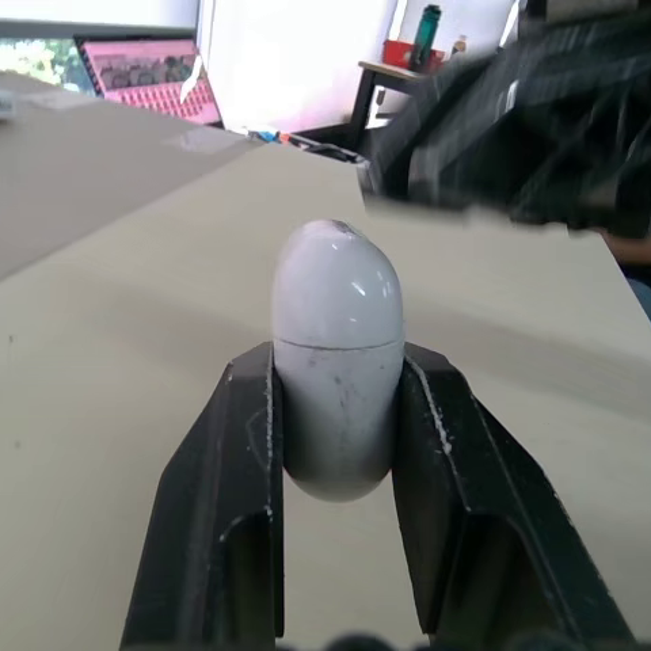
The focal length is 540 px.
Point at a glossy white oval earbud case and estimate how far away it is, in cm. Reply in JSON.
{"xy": [337, 356], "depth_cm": 7.5}
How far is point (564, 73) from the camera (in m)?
0.087
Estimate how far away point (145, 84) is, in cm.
99.0
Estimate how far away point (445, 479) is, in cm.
6.3
